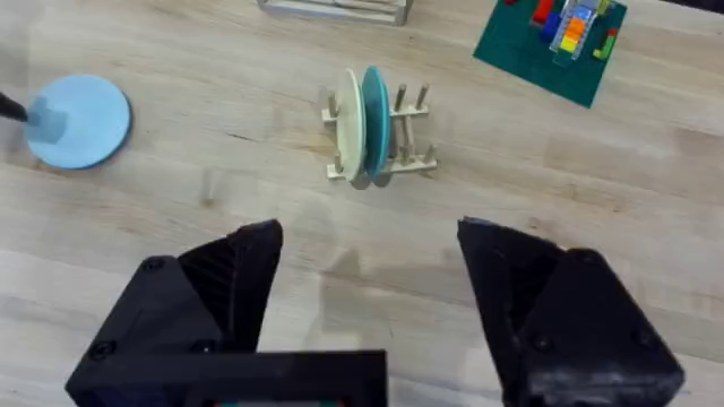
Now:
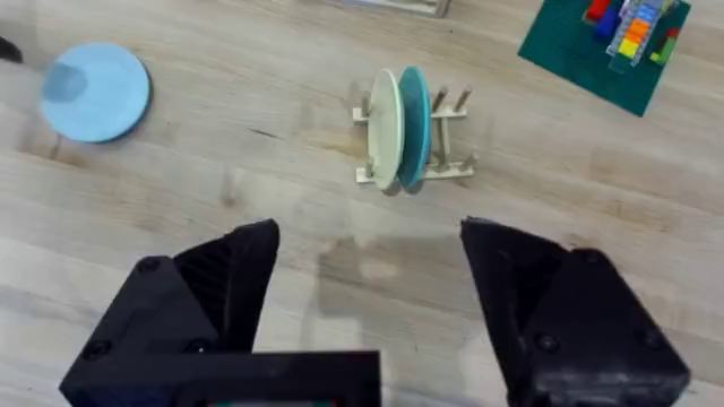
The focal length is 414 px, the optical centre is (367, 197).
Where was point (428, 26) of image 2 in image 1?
[389, 34]
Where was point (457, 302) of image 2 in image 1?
[428, 286]
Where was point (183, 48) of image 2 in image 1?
[161, 61]
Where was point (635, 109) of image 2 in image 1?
[583, 100]
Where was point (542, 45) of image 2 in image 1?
[495, 47]
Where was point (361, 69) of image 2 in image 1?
[329, 75]
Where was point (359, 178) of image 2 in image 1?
[329, 173]
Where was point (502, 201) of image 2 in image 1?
[466, 190]
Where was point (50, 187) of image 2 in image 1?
[34, 195]
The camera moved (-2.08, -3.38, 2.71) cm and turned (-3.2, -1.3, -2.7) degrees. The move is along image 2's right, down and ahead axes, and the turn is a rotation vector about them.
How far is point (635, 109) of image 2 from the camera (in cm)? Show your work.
Match in image 1: (583, 100)
Lens distortion: small
Without the rotation = (583, 100) rotated by (3.2, 1.3, 2.7) degrees = (603, 85)
Disparity in x = 603 − 635 = -32 px
Pixels from centre = 603 − 367 = 236 px
Depth = (focal length × move right − pixels from centre × move ahead) ÷ disparity = (414 × (-2.08) − 236 × 2.71) ÷ (-32) = (-861.12 − 639.56) ÷ (-32) = -1500.68 ÷ (-32) = 46.9 cm
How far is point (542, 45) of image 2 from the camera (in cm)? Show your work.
Match in image 1: (495, 47)
Lens distortion: small
Without the rotation = (495, 47) rotated by (3.2, 1.3, 2.7) degrees = (516, 26)
Disparity in x = 516 − 542 = -26 px
Pixels from centre = 516 − 367 = 149 px
Depth = (focal length × move right − pixels from centre × move ahead) ÷ disparity = (414 × (-2.08) − 149 × 2.71) ÷ (-26) = (-861.12 − 403.79) ÷ (-26) = -1264.91 ÷ (-26) = 48.7 cm
